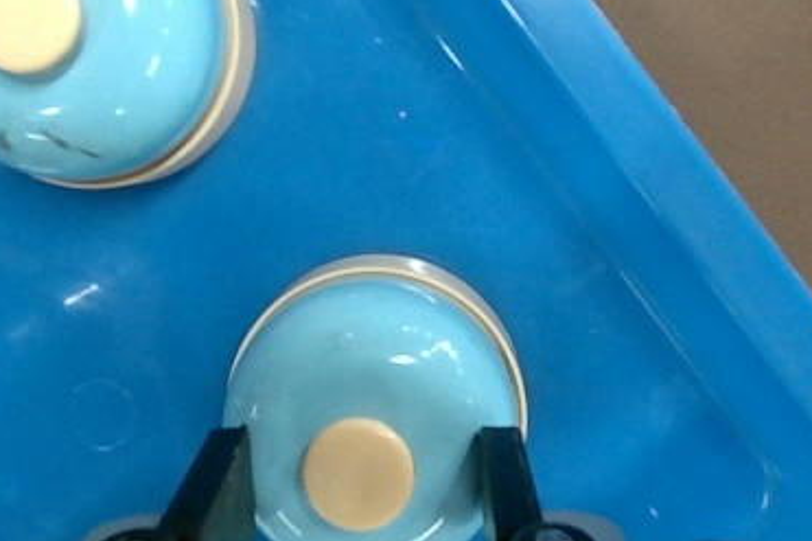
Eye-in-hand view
How far left/right must the TCP travel to sit in line with the blue bell near 373,388 (m)? I'd say 0.003 m to the right.
Please tell me the depth of the blue bell near 373,388 as seen from the camera. [m] The depth is 0.148 m.
In the gripper's frame of reference, is the blue bell near 373,388 up or down from the jaws' axis, and how much (m)? 0.022 m up relative to the gripper axis.
